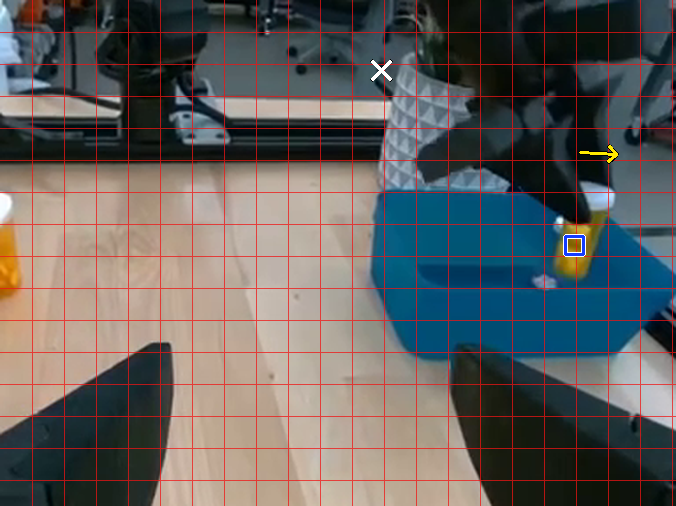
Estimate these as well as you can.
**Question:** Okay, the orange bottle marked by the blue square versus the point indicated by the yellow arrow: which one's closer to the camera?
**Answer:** the orange bottle marked by the blue square

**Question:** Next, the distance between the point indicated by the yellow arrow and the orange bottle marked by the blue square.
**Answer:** around 301.5 cm

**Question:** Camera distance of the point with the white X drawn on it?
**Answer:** around 333.7 cm

